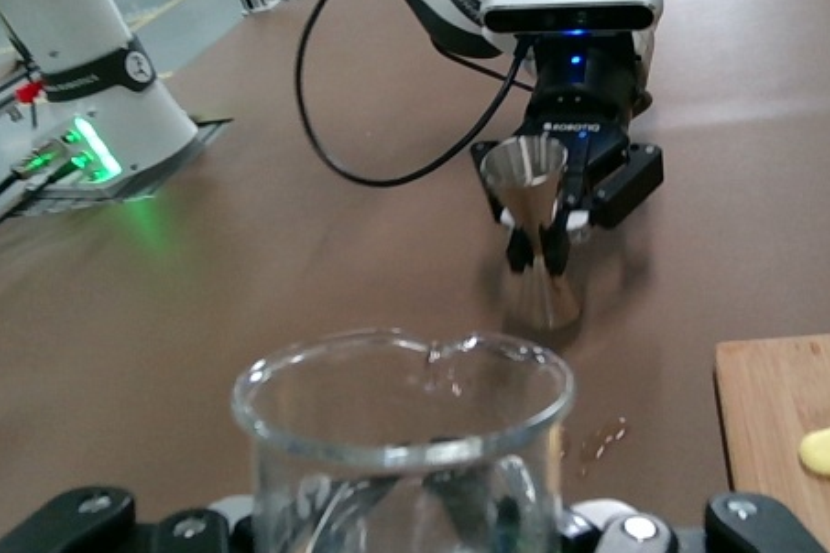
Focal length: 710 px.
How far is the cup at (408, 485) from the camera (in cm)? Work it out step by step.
Real size ~ 5.7 cm
Opposite edges: (255, 485), (559, 485)
Size in the image = 559 - 255 = 304 px
Distance from the camera = focal length * real size / size in the image = 710 * 5.7 / 304 = 13.3 cm
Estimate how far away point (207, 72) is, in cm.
119.4
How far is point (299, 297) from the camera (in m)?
0.580
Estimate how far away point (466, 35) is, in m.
0.596
